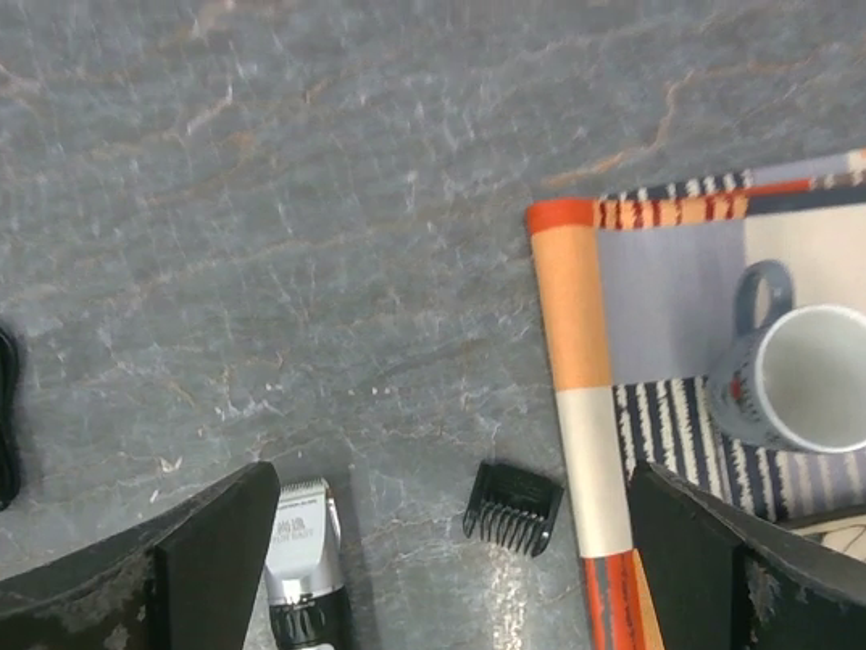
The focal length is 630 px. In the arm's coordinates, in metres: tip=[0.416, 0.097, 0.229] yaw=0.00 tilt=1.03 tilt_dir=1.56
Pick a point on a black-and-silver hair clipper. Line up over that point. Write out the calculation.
Black-and-silver hair clipper: pixel (310, 612)
Where the gripper would land: (445, 485)
Error right in the picture ~ -0.068 m
Error up in the picture ~ -0.062 m
Picture right, in the arm's axes = (cos(yaw), sin(yaw)) = (cos(0.00), sin(0.00)) = (1.000, 0.000)
Picture up, in the arm's axes = (-sin(yaw), cos(yaw)) = (0.000, 1.000)
Move = error right * picture right + error up * picture up = -0.068 * (1.000, 0.000) + (-0.062) * (0.000, 1.000) = (-0.068, -0.062) m
New position = tip + move = (0.416, 0.097) + (-0.068, -0.062) = (0.348, 0.035) m
Distance to move = sqrt((-0.068)**2 + (-0.062)**2) = 0.092 m
Lined up before the move (within 0.02 m)? 0.092 >= 0.02, so no
